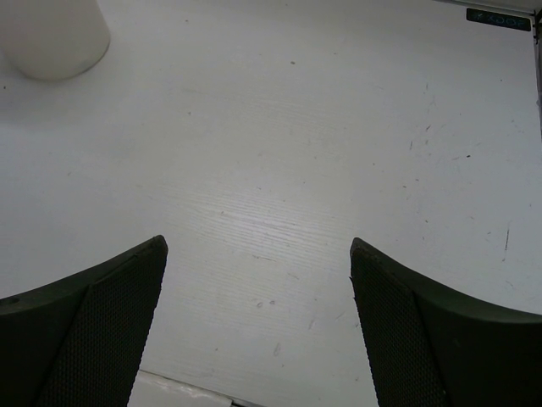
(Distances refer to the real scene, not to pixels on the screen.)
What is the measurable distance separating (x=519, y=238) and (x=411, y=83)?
0.275 m

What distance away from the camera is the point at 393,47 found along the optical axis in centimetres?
55.3

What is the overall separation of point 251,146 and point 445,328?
0.427m

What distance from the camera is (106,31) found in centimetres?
53.4

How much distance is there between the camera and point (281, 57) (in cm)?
54.1

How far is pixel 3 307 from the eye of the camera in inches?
2.92

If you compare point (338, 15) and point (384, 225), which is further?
point (338, 15)

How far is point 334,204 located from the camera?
440 mm

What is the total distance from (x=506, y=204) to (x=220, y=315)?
40.4 centimetres

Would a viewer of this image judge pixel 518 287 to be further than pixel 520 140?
No

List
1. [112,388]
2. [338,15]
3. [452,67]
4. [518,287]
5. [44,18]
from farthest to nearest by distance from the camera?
[338,15]
[452,67]
[44,18]
[518,287]
[112,388]

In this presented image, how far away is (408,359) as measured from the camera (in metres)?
0.085

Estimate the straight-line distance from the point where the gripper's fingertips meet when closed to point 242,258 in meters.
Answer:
0.266

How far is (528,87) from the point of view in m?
0.524

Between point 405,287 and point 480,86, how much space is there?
0.569 metres

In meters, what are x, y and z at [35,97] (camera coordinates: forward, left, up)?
(0.503, 0.363, 0.170)

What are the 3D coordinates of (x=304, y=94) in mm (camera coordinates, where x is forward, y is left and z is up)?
(511, -51, 176)

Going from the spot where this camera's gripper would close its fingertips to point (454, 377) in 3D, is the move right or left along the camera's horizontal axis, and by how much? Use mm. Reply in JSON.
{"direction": "right", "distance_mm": 43}

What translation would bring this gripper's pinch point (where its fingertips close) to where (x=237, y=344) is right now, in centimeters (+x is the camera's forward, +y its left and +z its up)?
(22.3, 3.2, -13.6)

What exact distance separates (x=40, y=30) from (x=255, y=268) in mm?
426

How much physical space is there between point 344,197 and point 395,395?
361 millimetres

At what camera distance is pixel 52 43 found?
46.2 cm

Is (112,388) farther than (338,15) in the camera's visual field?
No

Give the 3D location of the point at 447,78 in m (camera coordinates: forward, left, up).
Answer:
(0.529, -0.284, 0.209)

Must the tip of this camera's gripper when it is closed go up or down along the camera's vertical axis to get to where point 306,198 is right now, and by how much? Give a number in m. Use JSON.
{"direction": "up", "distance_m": 0.029}

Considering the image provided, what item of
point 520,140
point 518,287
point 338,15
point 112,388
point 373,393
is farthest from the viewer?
point 338,15

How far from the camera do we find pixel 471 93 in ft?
1.697
